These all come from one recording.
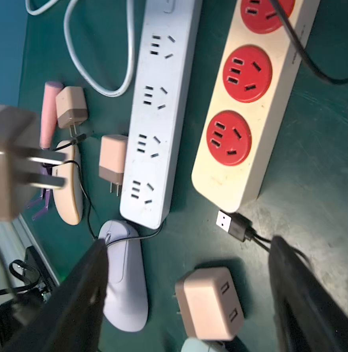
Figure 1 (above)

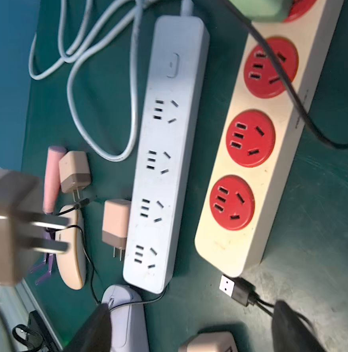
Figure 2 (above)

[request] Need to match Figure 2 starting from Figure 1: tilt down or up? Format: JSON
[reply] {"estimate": "up"}
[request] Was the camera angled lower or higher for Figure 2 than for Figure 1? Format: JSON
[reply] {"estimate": "higher"}
